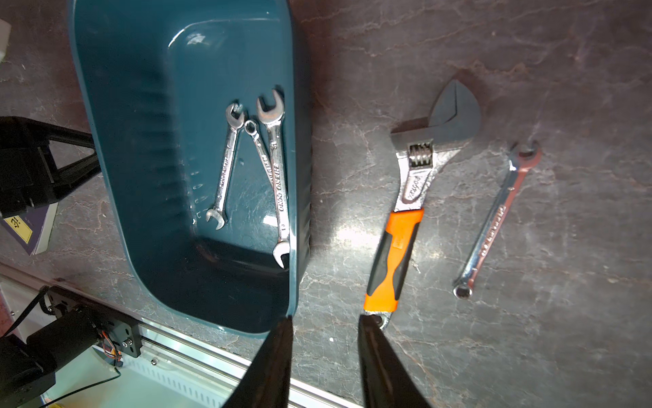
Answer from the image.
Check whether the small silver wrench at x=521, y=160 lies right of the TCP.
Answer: yes
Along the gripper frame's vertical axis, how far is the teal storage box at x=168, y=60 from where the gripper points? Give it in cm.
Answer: You'd move 10.2 centimetres up.
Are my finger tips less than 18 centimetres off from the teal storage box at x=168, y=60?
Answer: no
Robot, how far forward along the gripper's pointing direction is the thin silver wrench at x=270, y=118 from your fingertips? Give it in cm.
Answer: Roughly 13.6 centimetres ahead of the tips.
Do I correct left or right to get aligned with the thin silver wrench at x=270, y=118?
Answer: From what I can see, left.
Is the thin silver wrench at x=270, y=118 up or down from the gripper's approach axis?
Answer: The gripper should go up.
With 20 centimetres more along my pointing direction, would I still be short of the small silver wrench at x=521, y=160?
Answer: no
